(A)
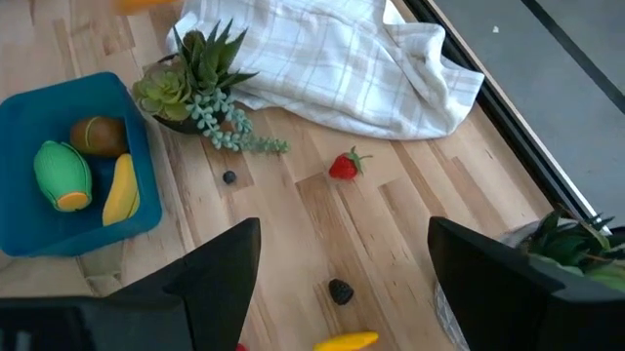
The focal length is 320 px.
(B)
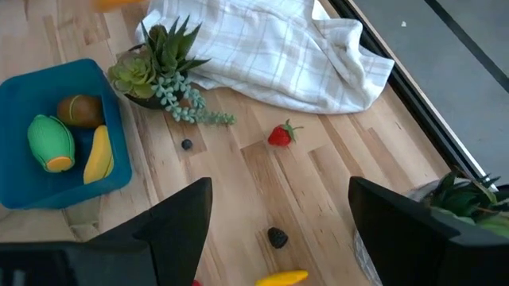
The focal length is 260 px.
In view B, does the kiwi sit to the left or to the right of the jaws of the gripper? Left.
